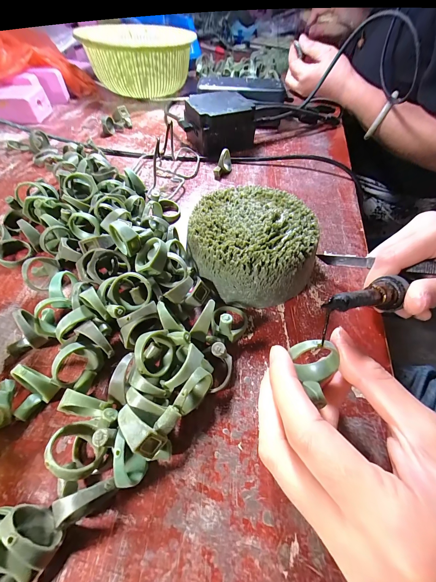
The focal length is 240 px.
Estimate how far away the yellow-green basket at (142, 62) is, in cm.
45.2
